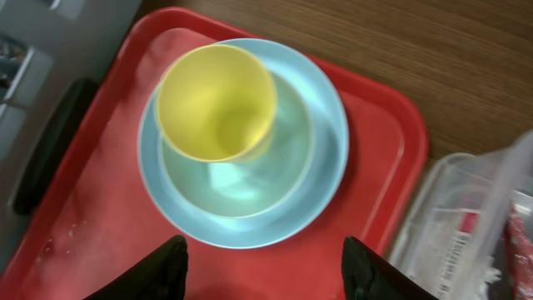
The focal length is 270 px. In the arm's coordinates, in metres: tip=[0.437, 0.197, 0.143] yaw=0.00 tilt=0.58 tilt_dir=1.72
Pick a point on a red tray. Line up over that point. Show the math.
Red tray: at (98, 226)
Where the gripper would land: (280, 214)
Error right in the picture ≈ -0.178 m
Error up in the picture ≈ -0.017 m
Picture right, in the arm's axes = (cos(yaw), sin(yaw)) = (cos(0.00), sin(0.00)) = (1.000, 0.000)
Picture up, in the arm's axes = (-sin(yaw), cos(yaw)) = (0.000, 1.000)
Move = error right × picture right + error up × picture up = -0.178 × (1.000, 0.000) + (-0.017) × (0.000, 1.000) = (-0.178, -0.017) m
Goal = tip + move = (0.437, 0.197) + (-0.178, -0.017) = (0.259, 0.180) m
Distance to move = √((-0.178)² + (-0.017)²) = 0.179 m
Lined up to begin with (within 0.02 m)? 0.179 ≥ 0.02, so no
